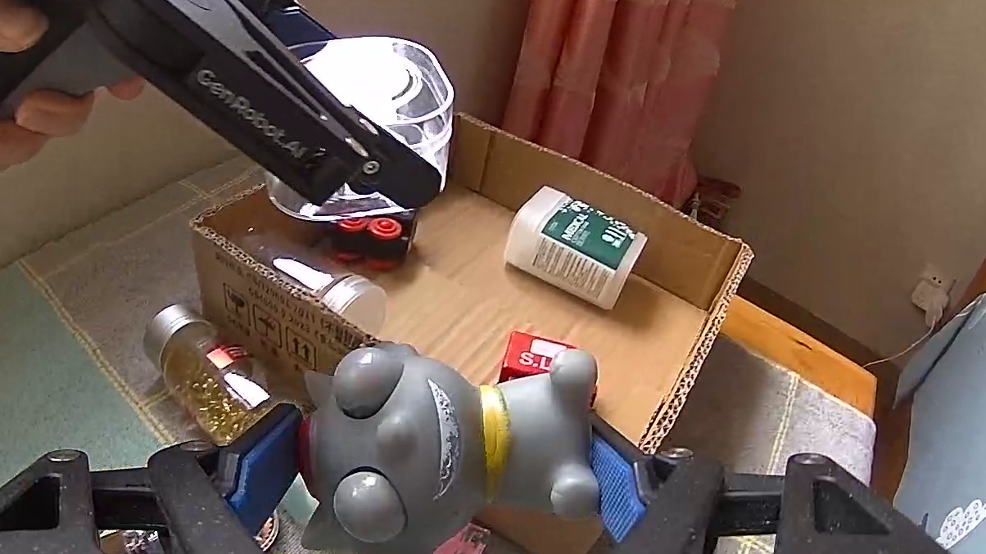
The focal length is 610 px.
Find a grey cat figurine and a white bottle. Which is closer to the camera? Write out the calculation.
Grey cat figurine: pixel (436, 447), depth: about 11.1 cm
White bottle: pixel (575, 246), depth: about 38.0 cm
Depths: 11.1 < 38.0
Closer to the camera: grey cat figurine
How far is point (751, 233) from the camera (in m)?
1.312
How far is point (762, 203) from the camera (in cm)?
126.2
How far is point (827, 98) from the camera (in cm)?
106.8
